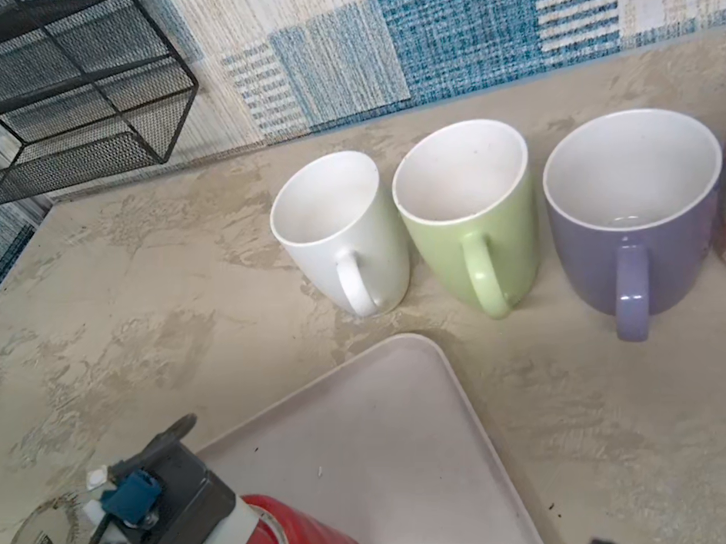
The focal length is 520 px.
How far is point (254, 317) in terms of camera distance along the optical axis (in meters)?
0.463

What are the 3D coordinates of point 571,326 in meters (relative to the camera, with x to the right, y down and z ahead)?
(0.135, 0.033, 0.337)

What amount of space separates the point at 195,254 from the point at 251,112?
0.622 ft

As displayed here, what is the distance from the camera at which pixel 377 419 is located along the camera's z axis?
1.149ft

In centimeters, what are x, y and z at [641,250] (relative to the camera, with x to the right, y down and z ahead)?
(14.0, -1.0, 26.3)

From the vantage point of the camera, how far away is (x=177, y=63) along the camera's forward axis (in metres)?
0.593

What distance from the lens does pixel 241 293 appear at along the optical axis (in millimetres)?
490

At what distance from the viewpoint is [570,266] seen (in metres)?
0.313

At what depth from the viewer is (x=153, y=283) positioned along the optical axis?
56.0 cm

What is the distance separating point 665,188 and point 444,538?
0.237m

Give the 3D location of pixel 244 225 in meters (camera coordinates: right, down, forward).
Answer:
(-0.127, -0.046, 0.556)

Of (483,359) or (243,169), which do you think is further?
(243,169)

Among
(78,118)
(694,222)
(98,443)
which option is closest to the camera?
(694,222)

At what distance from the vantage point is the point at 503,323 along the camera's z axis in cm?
35.8

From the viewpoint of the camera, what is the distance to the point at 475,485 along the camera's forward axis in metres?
0.299

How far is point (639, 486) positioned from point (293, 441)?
216 mm

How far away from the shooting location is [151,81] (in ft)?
2.050

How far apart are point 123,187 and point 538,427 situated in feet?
2.113

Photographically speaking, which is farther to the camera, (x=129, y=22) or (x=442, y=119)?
(x=129, y=22)

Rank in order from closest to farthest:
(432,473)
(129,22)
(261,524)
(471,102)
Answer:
(261,524) → (432,473) → (471,102) → (129,22)

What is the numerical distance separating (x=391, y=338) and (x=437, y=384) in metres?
0.046

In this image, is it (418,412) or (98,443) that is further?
(98,443)

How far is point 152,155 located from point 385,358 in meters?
0.328
